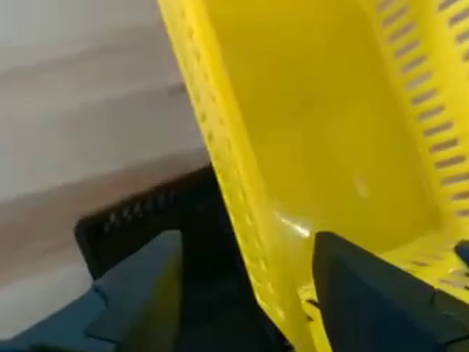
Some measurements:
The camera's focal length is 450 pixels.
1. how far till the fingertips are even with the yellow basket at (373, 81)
approximately 6.0 inches
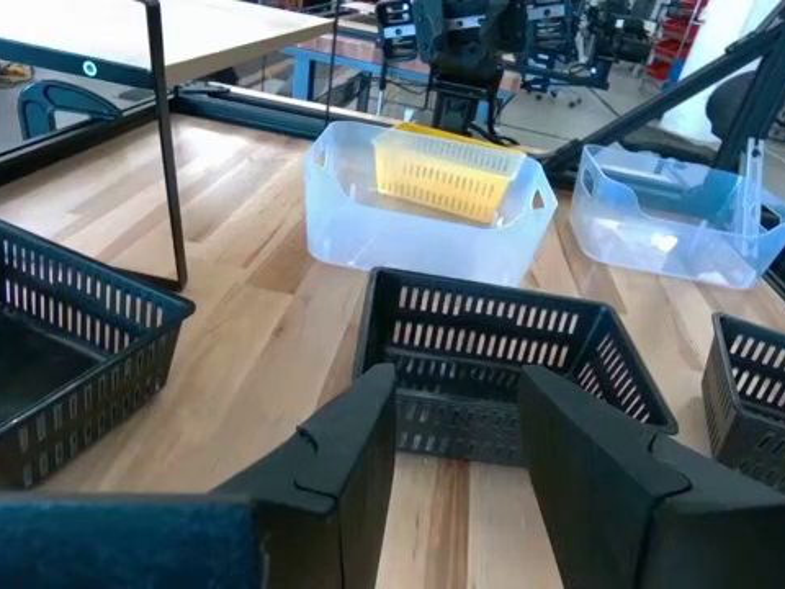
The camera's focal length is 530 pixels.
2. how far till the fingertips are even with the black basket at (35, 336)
approximately 7.0 inches
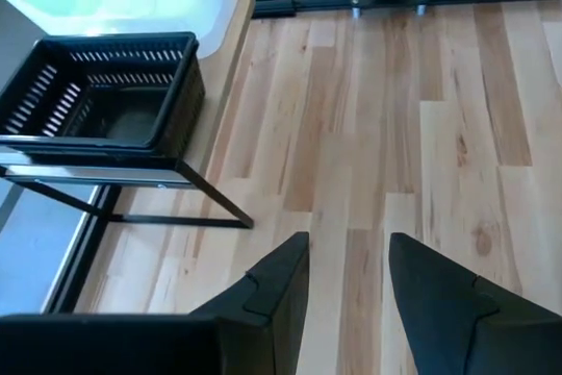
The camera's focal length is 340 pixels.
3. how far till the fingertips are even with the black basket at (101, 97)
approximately 10.0 inches
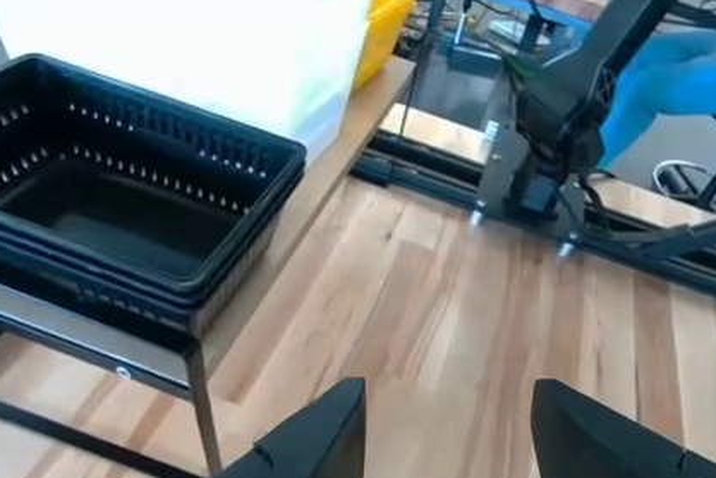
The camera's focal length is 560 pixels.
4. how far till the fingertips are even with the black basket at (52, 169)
approximately 8.5 inches
